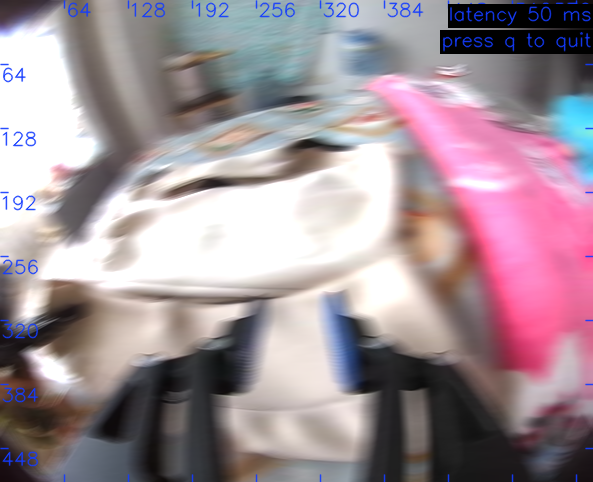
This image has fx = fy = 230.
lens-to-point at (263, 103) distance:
1536 millimeters
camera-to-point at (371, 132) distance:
340 millimeters
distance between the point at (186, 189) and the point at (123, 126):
1714 millimeters
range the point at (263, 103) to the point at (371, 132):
1560 millimeters
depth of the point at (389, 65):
1288 millimeters
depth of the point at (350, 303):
155 millimeters
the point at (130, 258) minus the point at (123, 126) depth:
-964 millimeters
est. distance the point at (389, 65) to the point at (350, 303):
2009 millimeters
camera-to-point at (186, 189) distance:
290 millimeters
